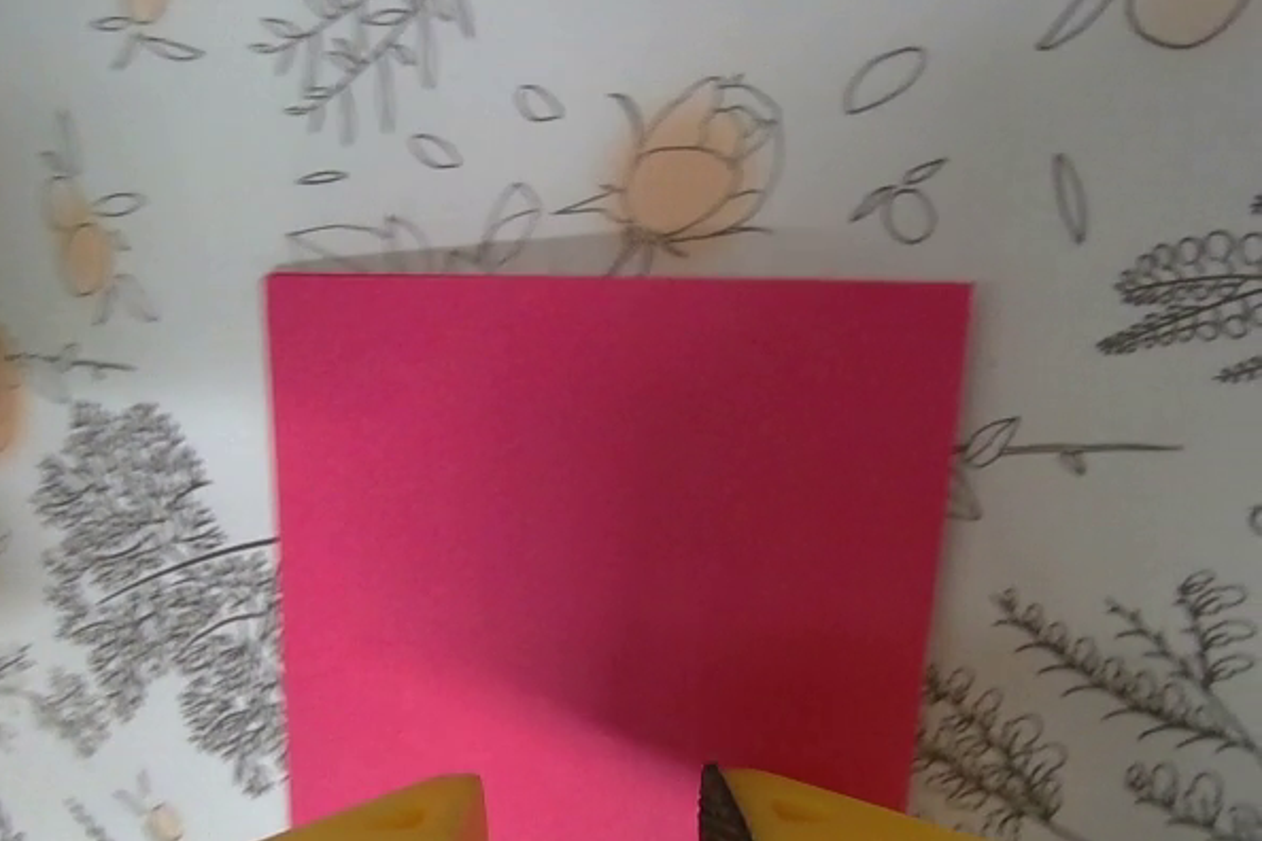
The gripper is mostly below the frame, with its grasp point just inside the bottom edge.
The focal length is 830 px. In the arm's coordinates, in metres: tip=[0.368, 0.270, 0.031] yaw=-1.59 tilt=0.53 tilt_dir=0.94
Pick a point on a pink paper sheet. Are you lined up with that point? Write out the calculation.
Pink paper sheet: pixel (612, 525)
Going straight down, the gripper lands at: (652, 747)
Error right in the picture ≈ -0.005 m
Error up in the picture ≈ 0.029 m
Picture right, in the arm's axes = (cos(yaw), sin(yaw)) = (cos(-1.59), sin(-1.59)) = (-0.019, -1.000)
Picture up, in the arm's axes = (-sin(yaw), cos(yaw)) = (1.000, -0.019)
Move = error right × picture right + error up × picture up = -0.005 × (-0.019, -1.000) + 0.029 × (1.000, -0.019) = (0.029, 0.004) m
Target = tip + move = (0.368, 0.270) + (0.029, 0.004) = (0.397, 0.274) m
Length of the move = √(0.029² + 0.004²) = 0.029 m
Lined up (within 0.02 m)? 0.029 ≥ 0.02, so no
